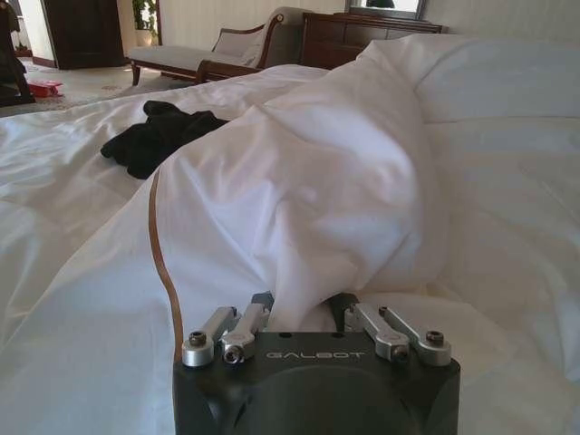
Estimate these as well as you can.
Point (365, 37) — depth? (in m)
It's about 2.878 m away.
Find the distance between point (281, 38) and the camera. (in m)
3.139 m or so.
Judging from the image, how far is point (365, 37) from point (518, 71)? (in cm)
About 278.0 cm apart.
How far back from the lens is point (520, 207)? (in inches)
Around 13.8 in.
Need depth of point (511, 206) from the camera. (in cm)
That's 35.1 cm.
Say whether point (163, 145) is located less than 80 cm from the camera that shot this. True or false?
true
